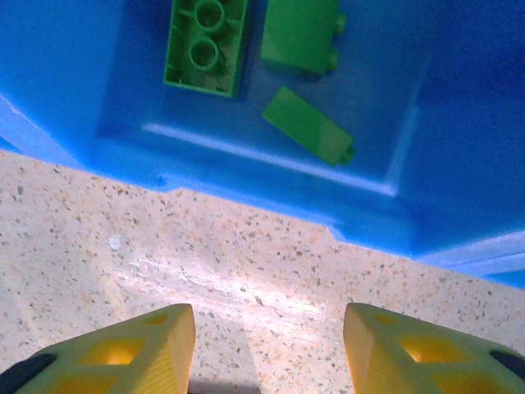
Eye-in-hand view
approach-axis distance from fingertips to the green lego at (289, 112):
8 cm
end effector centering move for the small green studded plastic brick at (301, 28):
right by 1 cm and up by 8 cm
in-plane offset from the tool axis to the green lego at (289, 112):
right by 1 cm and up by 4 cm
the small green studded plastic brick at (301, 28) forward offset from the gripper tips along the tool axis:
8 cm
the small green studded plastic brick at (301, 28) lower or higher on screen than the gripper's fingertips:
higher
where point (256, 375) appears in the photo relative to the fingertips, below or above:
below
